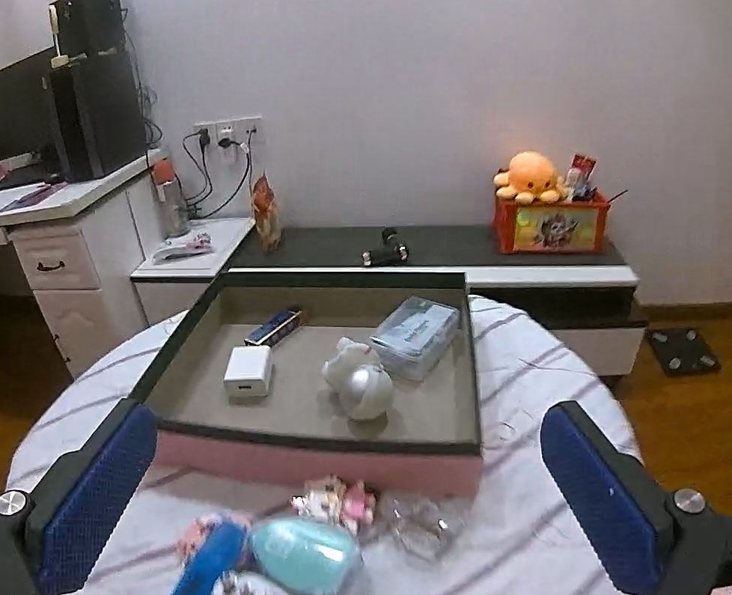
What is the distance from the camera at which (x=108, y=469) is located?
8.1cm

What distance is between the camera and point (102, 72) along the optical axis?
3.590 feet

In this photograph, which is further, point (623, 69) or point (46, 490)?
point (623, 69)

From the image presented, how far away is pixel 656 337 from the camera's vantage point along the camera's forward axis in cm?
148.6

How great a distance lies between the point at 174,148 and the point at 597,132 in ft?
4.66

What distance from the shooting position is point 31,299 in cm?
196.4

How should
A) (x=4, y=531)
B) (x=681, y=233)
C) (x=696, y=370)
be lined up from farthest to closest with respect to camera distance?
(x=681, y=233)
(x=696, y=370)
(x=4, y=531)

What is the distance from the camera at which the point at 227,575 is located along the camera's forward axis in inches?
9.40

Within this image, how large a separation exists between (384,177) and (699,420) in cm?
129.6

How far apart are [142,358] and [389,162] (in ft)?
3.65

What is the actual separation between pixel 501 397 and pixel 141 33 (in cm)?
155.5

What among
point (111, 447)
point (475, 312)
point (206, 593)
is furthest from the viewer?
point (475, 312)

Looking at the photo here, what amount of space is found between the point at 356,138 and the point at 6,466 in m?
1.60

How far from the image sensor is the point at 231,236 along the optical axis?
1419mm

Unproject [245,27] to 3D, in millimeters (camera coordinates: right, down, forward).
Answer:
(-369, -836, 1222)

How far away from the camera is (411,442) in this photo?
0.29 m

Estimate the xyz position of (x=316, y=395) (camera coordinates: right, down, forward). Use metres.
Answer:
(-0.045, 0.090, 0.414)

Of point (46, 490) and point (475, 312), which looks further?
point (475, 312)

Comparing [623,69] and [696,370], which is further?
[696,370]

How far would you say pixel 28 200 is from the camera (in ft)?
3.58

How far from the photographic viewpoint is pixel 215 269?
4.113 ft

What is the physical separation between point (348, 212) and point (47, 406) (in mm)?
1309

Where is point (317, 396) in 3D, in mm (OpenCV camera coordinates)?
(-44, 90, 414)
